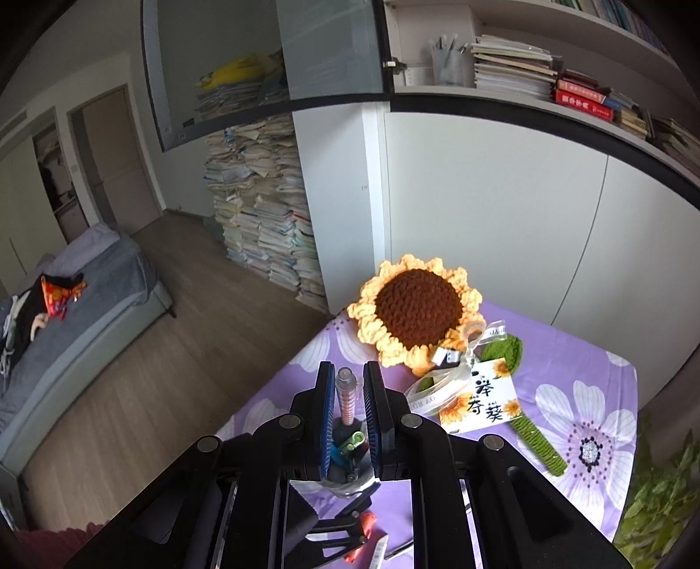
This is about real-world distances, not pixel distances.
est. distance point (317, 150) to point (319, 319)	750 mm
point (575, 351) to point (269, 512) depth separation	299 mm
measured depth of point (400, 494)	248 mm
